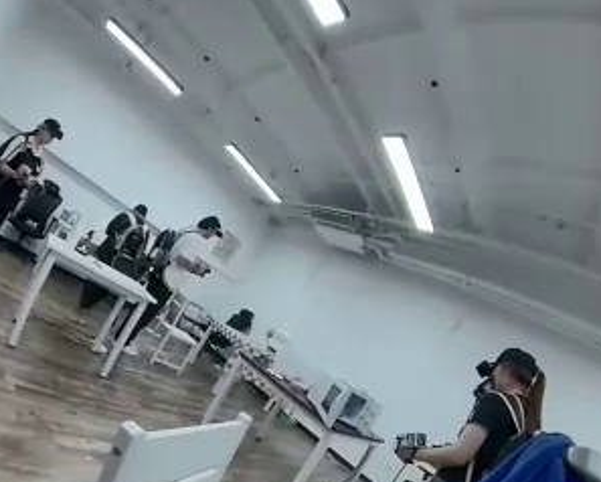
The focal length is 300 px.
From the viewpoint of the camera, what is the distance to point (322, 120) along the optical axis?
3941mm

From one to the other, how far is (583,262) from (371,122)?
3.149 metres

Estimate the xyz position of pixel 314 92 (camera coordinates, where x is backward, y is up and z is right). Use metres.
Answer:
(-3.315, 1.584, 0.131)

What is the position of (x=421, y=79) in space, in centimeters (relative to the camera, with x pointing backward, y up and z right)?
(-281.4, 157.6, 108.7)

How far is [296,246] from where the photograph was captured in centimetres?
583.8

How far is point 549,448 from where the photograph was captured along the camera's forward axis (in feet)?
0.558

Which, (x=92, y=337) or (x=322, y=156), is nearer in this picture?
(x=92, y=337)

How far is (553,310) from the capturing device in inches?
102.43

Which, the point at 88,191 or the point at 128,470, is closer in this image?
the point at 128,470

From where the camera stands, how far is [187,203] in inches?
205.59

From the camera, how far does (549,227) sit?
311.8cm

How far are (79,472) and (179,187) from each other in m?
4.613

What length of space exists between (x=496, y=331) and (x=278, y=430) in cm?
304.1

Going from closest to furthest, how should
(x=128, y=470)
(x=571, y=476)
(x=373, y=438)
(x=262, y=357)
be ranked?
1. (x=571, y=476)
2. (x=128, y=470)
3. (x=373, y=438)
4. (x=262, y=357)

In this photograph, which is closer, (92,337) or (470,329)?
(92,337)

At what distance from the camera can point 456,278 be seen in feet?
11.347

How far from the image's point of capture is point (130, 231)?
3719 millimetres

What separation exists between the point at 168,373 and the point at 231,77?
3.695m

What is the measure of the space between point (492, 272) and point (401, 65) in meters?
2.639

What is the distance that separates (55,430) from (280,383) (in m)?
1.434

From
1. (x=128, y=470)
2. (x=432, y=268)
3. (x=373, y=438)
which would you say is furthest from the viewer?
(x=432, y=268)

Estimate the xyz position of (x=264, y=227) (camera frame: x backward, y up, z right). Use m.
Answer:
(-6.359, 0.274, -0.730)

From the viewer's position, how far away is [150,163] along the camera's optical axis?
15.528 feet
